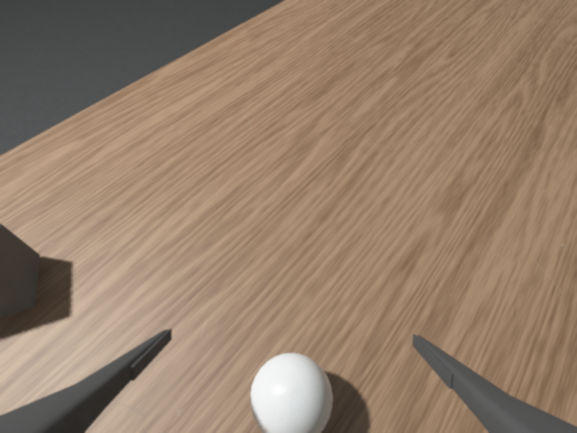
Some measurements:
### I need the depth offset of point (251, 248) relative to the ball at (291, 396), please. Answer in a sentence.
The front-to-back separation from the ball at (291, 396) back to point (251, 248) is 8.8 centimetres.

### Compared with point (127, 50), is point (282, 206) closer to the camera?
yes

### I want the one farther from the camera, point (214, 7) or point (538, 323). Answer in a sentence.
In terms of distance to the camera, between point (214, 7) and point (538, 323) the larger belongs to point (214, 7).

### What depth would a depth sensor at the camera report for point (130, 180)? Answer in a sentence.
Point (130, 180) appears at a camera distance of 26.9 centimetres.

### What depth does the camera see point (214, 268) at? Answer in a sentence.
Point (214, 268) appears at a camera distance of 21.8 centimetres.

